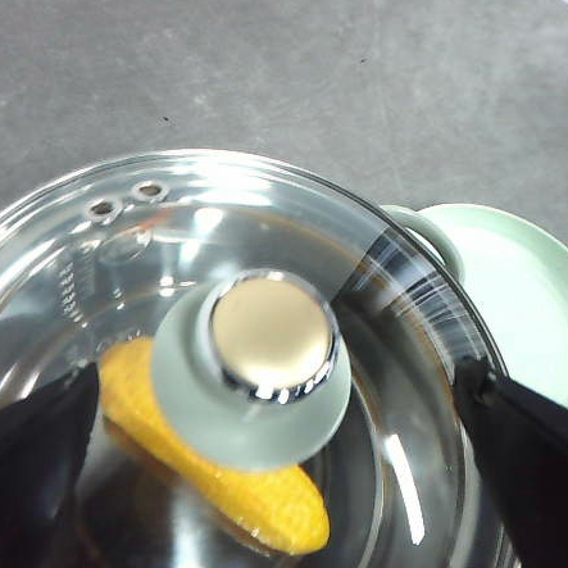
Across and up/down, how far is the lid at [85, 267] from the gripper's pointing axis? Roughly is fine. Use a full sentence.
The sideways and vertical offset from the gripper's axis to the lid at [85, 267] is 4 inches to the left and 1 inch down.
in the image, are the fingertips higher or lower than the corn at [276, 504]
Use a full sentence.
The fingertips are higher in the image.
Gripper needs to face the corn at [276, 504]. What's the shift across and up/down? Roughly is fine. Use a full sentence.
To point right at the corn at [276, 504], I need to shift 0 inches to the left and 5 inches down.
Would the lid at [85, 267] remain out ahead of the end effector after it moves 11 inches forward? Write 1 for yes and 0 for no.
0
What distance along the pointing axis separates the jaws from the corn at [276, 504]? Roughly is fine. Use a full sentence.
The fingertips would draw even with the corn at [276, 504] after a forward move of 4 inches.
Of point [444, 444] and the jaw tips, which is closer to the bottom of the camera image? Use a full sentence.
Point [444, 444] is closer to the bottom edge than the jaw tips.
